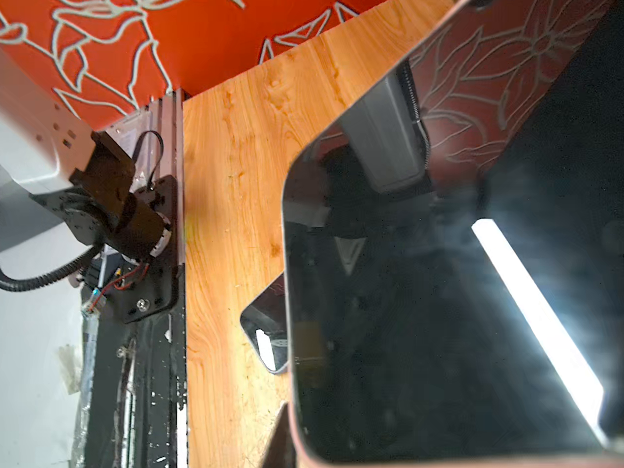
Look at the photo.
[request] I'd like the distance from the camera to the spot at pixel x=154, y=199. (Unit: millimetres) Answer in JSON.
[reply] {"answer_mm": 460}
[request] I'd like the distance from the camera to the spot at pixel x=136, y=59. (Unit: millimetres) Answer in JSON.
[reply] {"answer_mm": 558}
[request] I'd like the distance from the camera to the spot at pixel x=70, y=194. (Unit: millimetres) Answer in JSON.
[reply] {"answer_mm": 302}
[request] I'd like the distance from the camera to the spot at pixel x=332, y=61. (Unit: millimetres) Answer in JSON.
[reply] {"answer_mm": 501}
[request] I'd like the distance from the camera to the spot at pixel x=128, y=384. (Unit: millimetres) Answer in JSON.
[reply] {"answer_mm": 350}
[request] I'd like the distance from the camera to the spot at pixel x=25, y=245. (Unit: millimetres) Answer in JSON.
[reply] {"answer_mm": 526}
